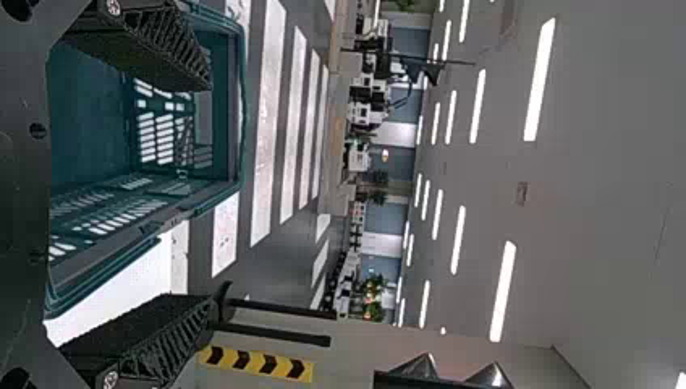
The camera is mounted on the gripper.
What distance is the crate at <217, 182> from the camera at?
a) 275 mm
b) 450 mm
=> b
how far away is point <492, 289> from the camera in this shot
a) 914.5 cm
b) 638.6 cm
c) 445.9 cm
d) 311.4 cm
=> c
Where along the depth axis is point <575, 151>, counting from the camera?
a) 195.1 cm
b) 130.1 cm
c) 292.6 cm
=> c
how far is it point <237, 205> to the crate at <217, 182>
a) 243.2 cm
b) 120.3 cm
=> a
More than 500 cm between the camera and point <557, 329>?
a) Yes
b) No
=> b
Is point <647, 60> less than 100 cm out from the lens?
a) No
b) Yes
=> a
